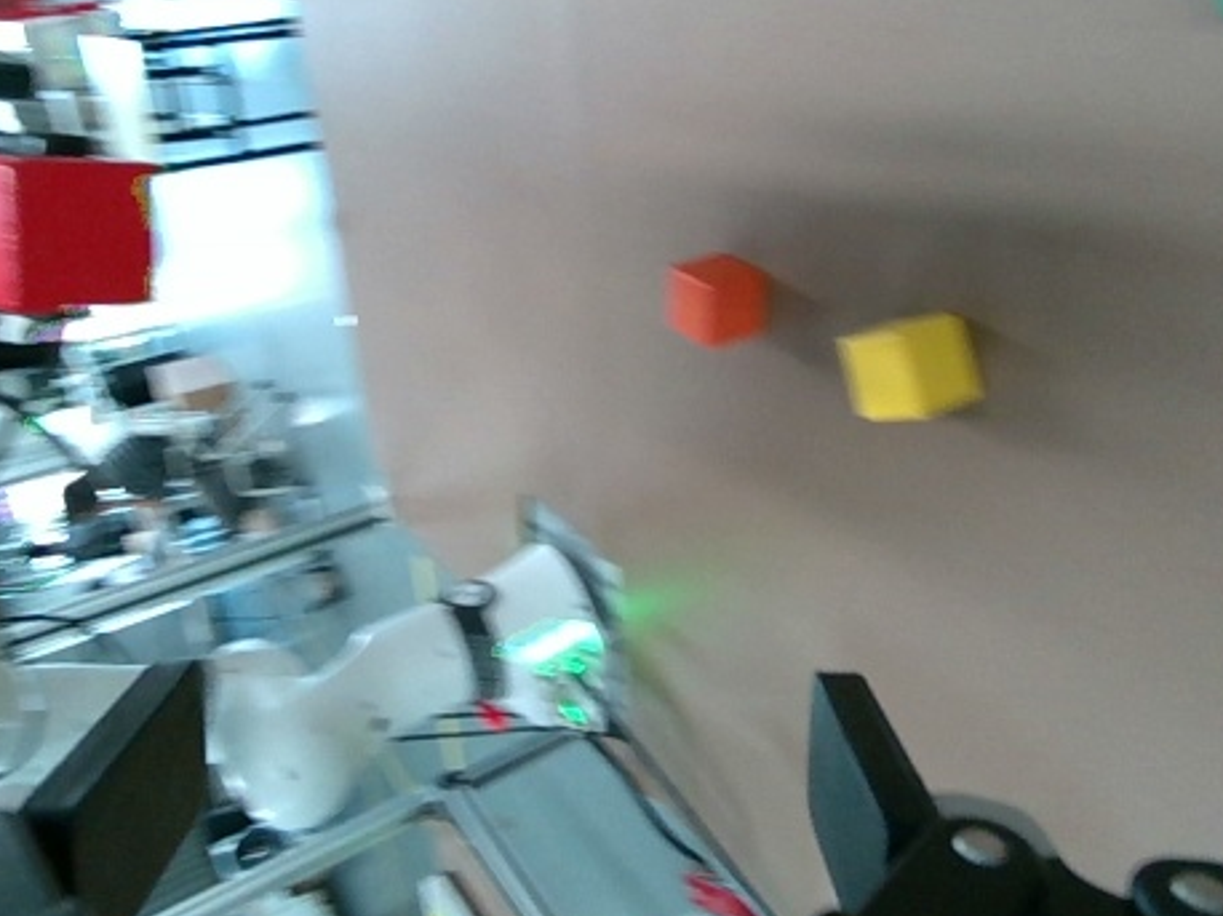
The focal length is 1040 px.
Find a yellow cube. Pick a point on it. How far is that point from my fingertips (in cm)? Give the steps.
Where the fingertips would meet: at (518, 695), depth ≈ 16.4 cm
Yellow cube: at (911, 369), depth ≈ 58.2 cm
Ahead = object depth - fingertip depth = 58.2 - 16.4 = 41.8 cm
Right of the fingertips ≈ 19.4 cm
Down from the fingertips ≈ -3.1 cm
Straight-line distance = √(ahead² + right² + down²) = √(41.8² + 19.4² + (-3.1)²) = 46.2 cm
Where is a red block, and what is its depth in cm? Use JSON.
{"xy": [46, 231], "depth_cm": 36.3}
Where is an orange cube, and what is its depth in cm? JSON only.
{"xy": [716, 300], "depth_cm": 73.2}
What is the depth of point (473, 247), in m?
1.175
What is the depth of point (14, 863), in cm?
10.3
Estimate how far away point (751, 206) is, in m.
0.736
